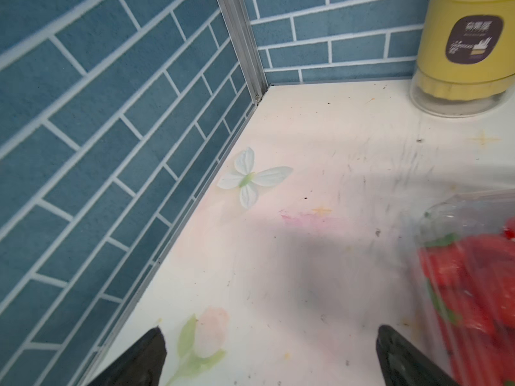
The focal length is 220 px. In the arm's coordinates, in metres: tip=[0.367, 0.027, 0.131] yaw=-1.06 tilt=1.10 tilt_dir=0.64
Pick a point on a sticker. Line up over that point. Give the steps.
Sticker: at (477, 30)
Where the gripper would land: (304, 349)
Gap right in the picture: about 0.197 m
Gap up in the picture: about 0.228 m
Picture right, in the arm's axes = (cos(yaw), sin(yaw)) = (cos(-1.06), sin(-1.06)) = (0.489, -0.872)
Picture up, in the arm's axes = (-sin(yaw), cos(yaw)) = (0.872, 0.489)
Move = gap right * picture right + gap up * picture up = 0.197 * (0.489, -0.872) + 0.228 * (0.872, 0.489) = (0.295, -0.060) m
Goal = tip + move = (0.367, 0.027) + (0.295, -0.060) = (0.662, -0.033) m
Length of the move = sqrt(0.295^2 + (-0.060)^2) = 0.301 m
Lined up already (within 0.02 m)? 0.301 >= 0.02, so no
